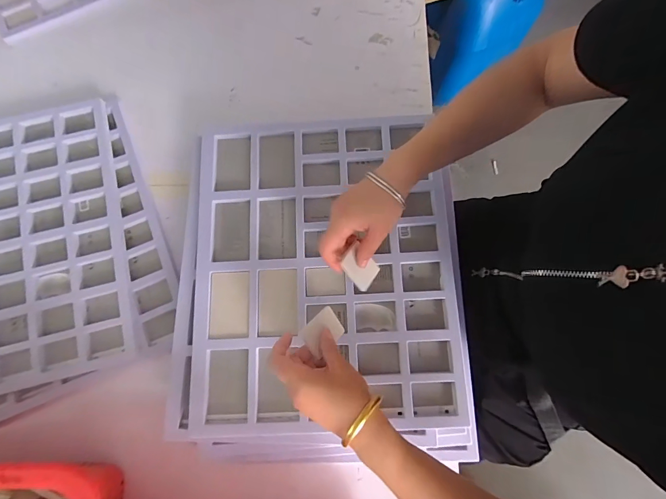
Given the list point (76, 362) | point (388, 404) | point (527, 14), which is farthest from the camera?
point (527, 14)

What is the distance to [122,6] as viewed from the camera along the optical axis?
1.927 feet

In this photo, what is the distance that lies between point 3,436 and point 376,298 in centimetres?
55.6

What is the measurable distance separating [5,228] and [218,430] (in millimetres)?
445

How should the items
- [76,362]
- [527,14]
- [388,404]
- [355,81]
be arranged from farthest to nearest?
1. [527,14]
2. [355,81]
3. [76,362]
4. [388,404]

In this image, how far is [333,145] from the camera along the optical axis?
509 millimetres

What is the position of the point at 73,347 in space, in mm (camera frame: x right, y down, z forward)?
(-374, 141, 486)

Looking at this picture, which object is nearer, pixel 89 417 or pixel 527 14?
pixel 89 417

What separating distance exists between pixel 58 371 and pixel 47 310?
91 millimetres

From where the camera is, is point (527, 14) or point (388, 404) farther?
point (527, 14)

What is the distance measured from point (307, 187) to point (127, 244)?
0.296 meters

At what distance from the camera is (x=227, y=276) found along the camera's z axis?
18.29 inches

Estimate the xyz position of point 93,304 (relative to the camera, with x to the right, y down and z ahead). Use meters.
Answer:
(-0.354, 0.082, 0.498)

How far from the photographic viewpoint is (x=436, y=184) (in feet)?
1.588

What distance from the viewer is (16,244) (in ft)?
1.649

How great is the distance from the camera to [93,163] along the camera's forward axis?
53.7 cm

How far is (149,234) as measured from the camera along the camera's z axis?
53.2cm

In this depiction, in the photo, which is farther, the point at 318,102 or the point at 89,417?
the point at 318,102

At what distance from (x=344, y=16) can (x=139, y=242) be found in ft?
1.709

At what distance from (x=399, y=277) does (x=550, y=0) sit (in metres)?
1.832

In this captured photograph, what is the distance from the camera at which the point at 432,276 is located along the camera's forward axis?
461 mm

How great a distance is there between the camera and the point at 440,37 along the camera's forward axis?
1.034 metres

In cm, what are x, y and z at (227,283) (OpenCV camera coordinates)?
(-14.6, 4.7, 46.4)
